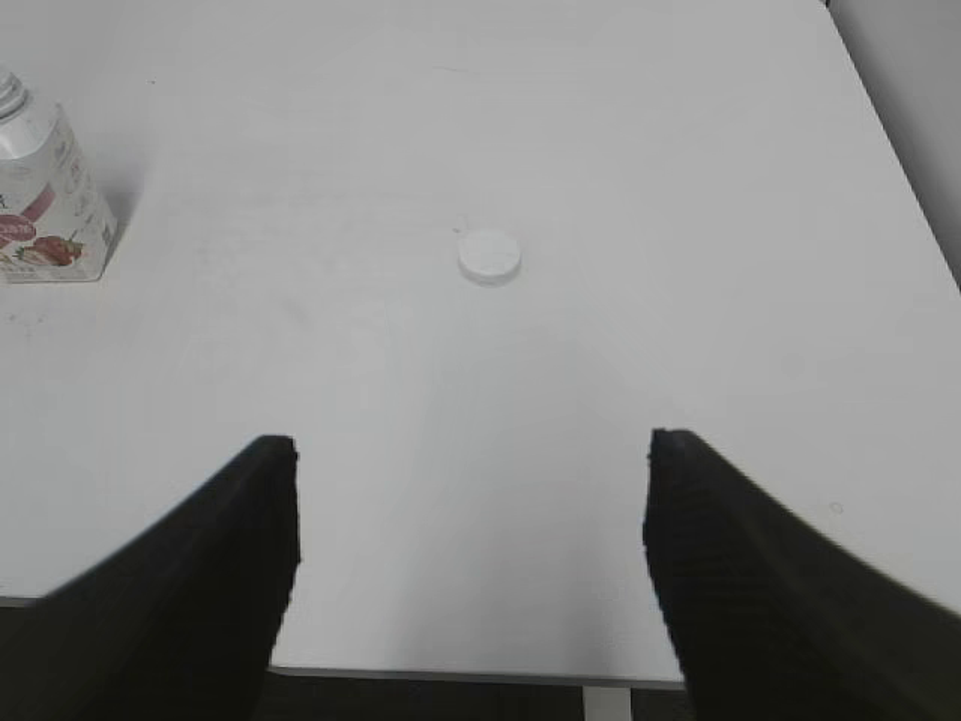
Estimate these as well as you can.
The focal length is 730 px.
Looking down from my wrist, is the bottle at (57, 224) off to my left? Reply YES or NO.
YES.
Which way and how far, horizontally and vertically, to line the fingers up with the white ribbed cap at (11, 89) (mm)?
left: 226, up: 31
What's the approach-axis offset to the bottle at (57, 224) from the fingertips (mm)? Just the number.
316
Along the approach axis only, how far from the fingertips to the white ribbed cap at (11, 89) (mm)? Just the number.
293
